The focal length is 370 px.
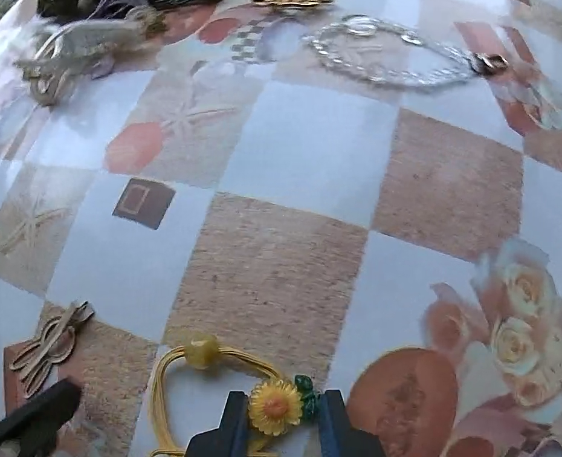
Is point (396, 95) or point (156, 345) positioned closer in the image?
point (156, 345)

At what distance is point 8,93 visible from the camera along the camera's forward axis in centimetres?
20.6

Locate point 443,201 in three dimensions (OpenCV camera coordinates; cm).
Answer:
(6.7, -1.4, 14.5)

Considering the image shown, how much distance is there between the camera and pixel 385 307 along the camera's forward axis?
13.0 centimetres

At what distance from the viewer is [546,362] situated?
0.115 m

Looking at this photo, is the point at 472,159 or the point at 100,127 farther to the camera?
the point at 100,127

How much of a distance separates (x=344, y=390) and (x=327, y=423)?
30mm

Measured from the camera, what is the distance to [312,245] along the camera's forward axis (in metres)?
0.142

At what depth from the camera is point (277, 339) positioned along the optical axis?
0.129 meters

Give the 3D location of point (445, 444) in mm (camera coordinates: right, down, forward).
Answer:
(61, 75, 109)

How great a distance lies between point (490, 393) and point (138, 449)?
0.454ft

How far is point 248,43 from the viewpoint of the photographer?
0.624ft

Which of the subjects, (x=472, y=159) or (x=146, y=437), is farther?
(x=472, y=159)

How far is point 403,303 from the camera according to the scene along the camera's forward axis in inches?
5.12

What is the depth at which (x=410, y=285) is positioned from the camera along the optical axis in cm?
13.2

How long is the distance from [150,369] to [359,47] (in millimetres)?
186

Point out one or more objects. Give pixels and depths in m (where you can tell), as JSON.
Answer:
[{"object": "sunflower charm", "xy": [273, 410], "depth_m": 0.109}, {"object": "beige bow-shaped hair clip", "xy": [51, 349], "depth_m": 0.135}, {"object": "clear bead bracelet", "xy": [388, 53]}]

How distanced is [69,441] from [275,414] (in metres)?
0.094
